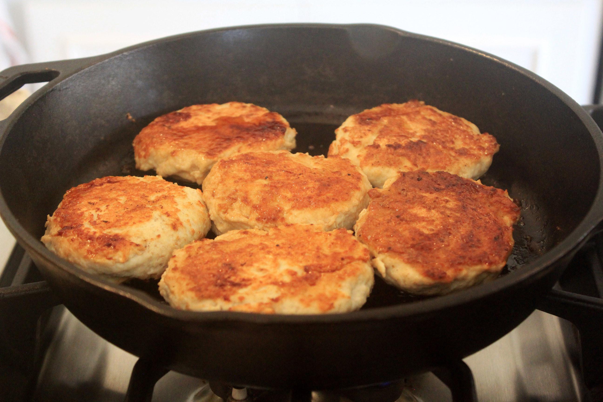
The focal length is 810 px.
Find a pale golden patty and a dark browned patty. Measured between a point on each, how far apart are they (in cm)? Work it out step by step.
Pale golden patty: at (271, 272), depth ≈ 35.4 cm
Dark browned patty: at (438, 231), depth ≈ 38.4 cm
Offset in the image plane ≈ 8.0 cm
Depth offset = 38.4 - 35.4 = 3.0 cm
Straight-line distance = sqrt(offset in the image plane^2 + depth offset^2) = sqrt(8.0^2 + 3.0^2) = 8.5 cm
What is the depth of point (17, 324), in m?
0.385
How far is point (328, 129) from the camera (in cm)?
51.0
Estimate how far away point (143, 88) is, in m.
0.505
